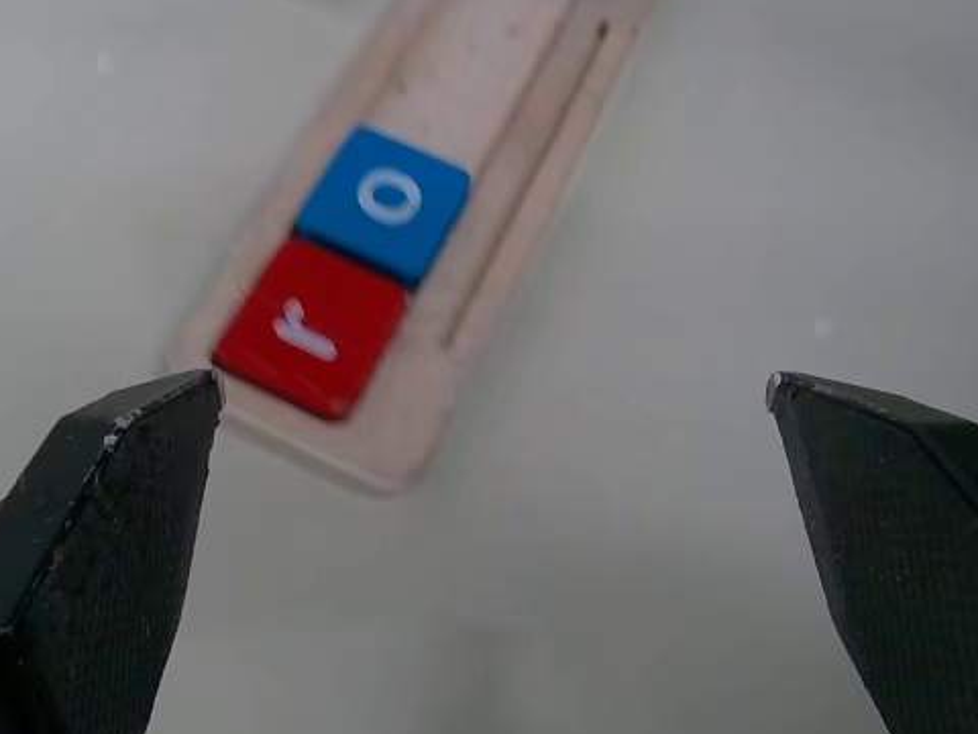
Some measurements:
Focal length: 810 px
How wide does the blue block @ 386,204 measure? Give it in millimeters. 30
